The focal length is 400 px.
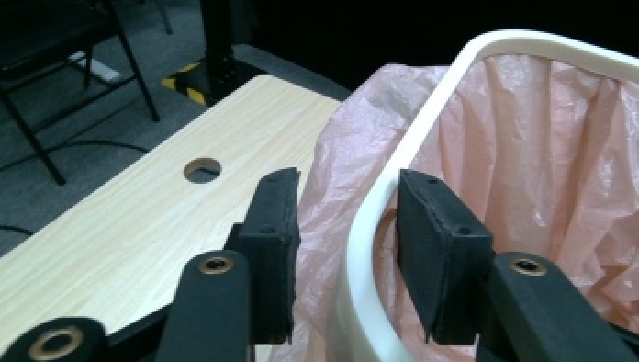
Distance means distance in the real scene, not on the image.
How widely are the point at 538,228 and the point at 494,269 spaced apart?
0.139 meters

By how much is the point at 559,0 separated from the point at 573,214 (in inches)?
40.90

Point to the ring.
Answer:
[368,267]

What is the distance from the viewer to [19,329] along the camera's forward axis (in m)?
0.365

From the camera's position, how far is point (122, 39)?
1351mm

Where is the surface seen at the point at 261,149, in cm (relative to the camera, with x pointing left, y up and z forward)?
(8.2, 4.4, 56.6)

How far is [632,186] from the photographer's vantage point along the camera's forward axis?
0.488 feet

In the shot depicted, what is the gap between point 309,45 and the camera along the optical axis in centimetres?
154.3

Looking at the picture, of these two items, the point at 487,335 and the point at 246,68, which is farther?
the point at 246,68

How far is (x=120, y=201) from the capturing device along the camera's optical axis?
48.3cm

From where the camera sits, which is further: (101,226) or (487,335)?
(101,226)

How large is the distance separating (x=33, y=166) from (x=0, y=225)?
10.04 inches

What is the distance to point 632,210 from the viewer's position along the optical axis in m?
0.147

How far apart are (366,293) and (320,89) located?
156.2 cm

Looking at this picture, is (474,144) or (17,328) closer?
(474,144)

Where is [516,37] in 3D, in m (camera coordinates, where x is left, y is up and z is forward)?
(-0.085, 0.061, 0.171)

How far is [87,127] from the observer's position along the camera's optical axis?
151.3 cm

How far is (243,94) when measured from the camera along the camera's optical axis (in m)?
0.661
